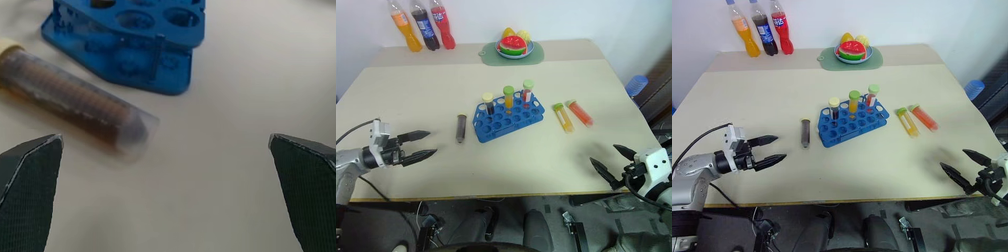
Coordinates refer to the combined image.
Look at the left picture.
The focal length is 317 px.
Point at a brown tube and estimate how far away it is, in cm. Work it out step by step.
Location: (67, 92)
Opposite edges: (56, 115), (76, 77)
Span in the image = √((76 - 56)² + (115 - 77)²) = 43 px
Real span ≈ 2.8 cm
Depth = focal length × real span / span in the image = 317 × 2.8 / 43 = 20.6 cm
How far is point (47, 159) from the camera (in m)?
0.089
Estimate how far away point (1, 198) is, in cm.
6.2
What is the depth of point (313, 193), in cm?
7.6
